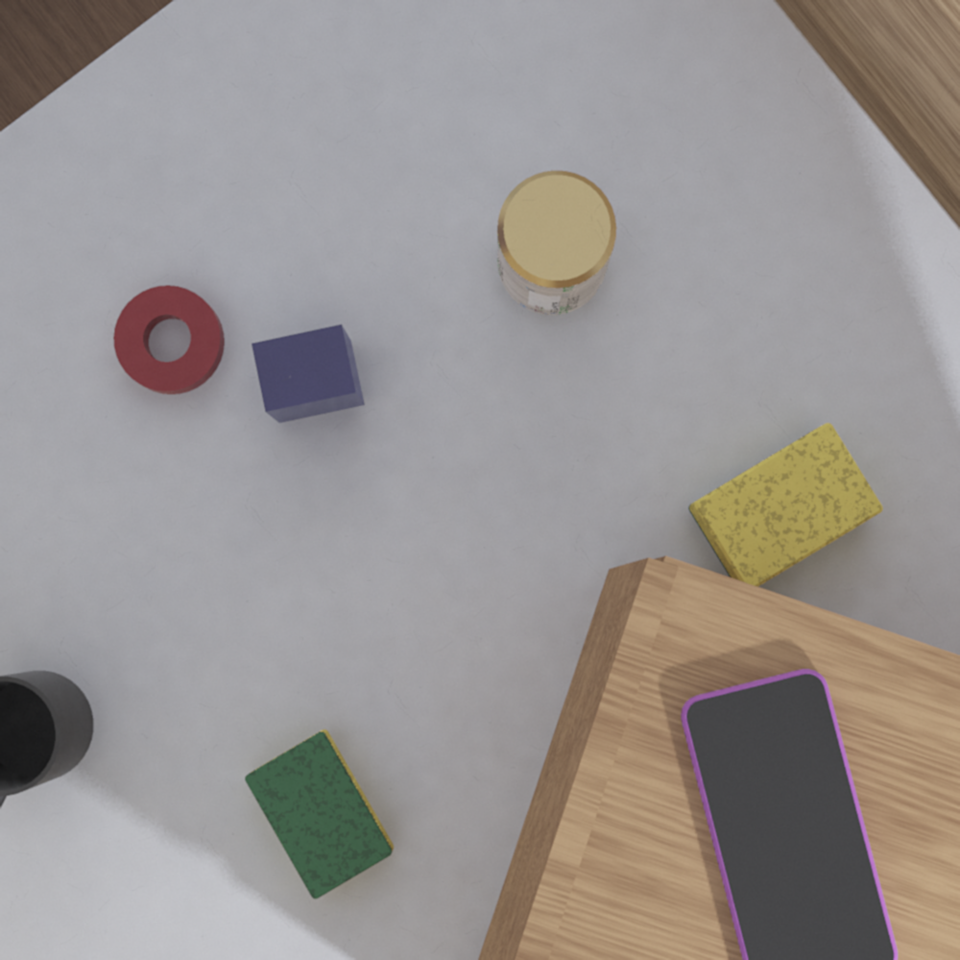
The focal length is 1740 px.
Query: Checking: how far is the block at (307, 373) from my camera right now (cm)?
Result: About 111.0 cm.
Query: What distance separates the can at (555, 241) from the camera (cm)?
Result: It's about 107.4 cm away.
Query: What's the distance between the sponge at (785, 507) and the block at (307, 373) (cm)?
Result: 32.1 cm
